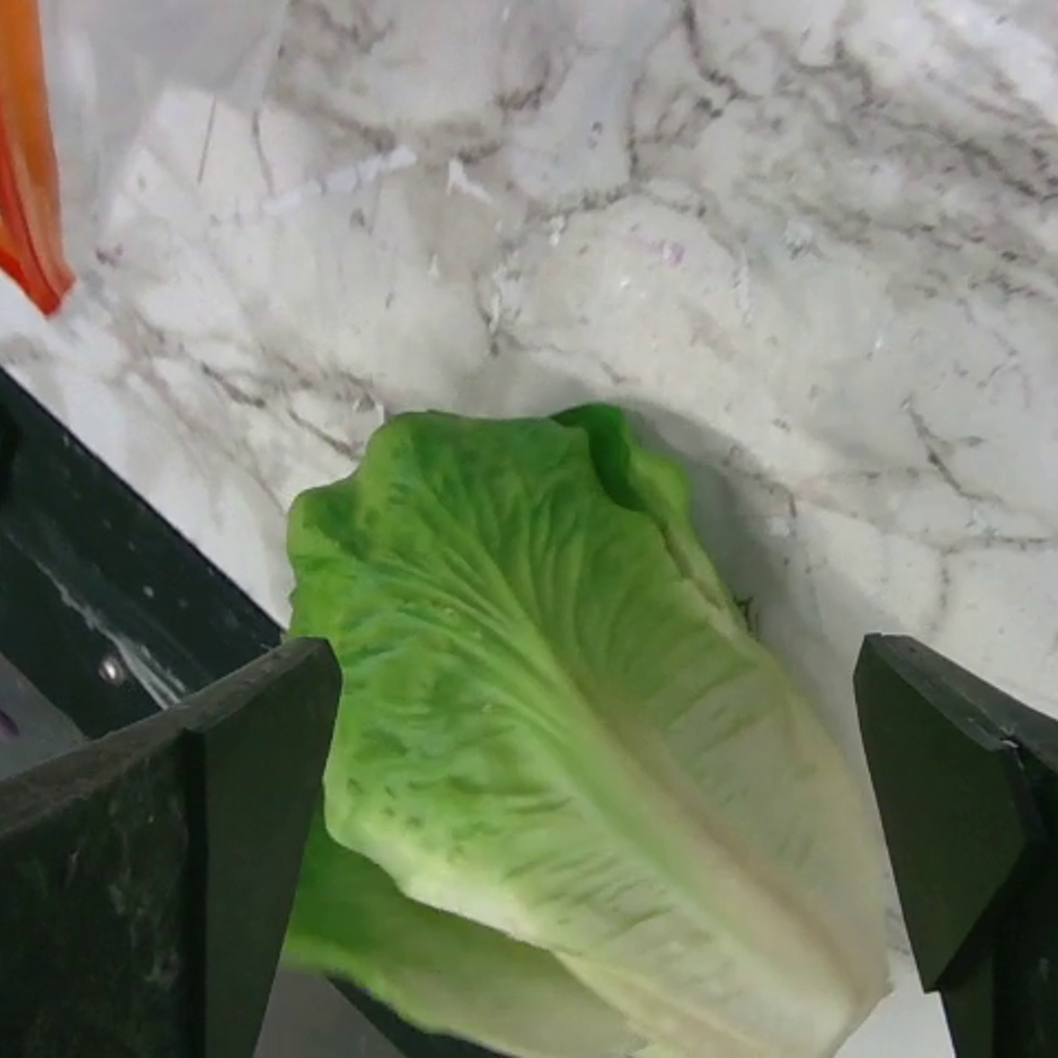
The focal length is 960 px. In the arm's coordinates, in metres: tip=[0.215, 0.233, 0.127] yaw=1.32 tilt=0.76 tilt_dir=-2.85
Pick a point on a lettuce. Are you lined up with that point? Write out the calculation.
Lettuce: at (591, 860)
Where the gripper would land if lowered straight down: (807, 507)
Error right in the picture ≈ -0.020 m
Error up in the picture ≈ -0.062 m
Picture right, in the arm's axes = (cos(yaw), sin(yaw)) = (cos(1.32), sin(1.32)) = (0.248, 0.969)
Picture up, in the arm's axes = (-sin(yaw), cos(yaw)) = (-0.969, 0.248)
Move = error right * picture right + error up * picture up = -0.020 * (0.248, 0.969) + (-0.062) * (-0.969, 0.248) = (0.055, -0.035) m
Goal = tip + move = (0.215, 0.233) + (0.055, -0.035) = (0.270, 0.198) m
Length of the move = sqrt(0.055^2 + (-0.035)^2) = 0.065 m
Lined up (within 0.02 m)? 0.065 >= 0.02, so no
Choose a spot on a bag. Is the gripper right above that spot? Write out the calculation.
Bag: at (54, 71)
Where the gripper would land if lowered straight down: (807, 507)
Error right in the picture ≈ -0.269 m
Error up in the picture ≈ 0.131 m
Picture right, in the arm's axes = (cos(yaw), sin(yaw)) = (cos(1.32), sin(1.32)) = (0.248, 0.969)
Picture up, in the arm's axes = (-sin(yaw), cos(yaw)) = (-0.969, 0.248)
Move = error right * picture right + error up * picture up = -0.269 * (0.248, 0.969) + 0.131 * (-0.969, 0.248) = (-0.194, -0.228) m
Goal = tip + move = (0.215, 0.233) + (-0.194, -0.228) = (0.021, 0.005) m
Length of the move = sqrt((-0.194)^2 + (-0.228)^2) = 0.299 m
Lined up (within 0.02 m)? 0.299 >= 0.02, so no
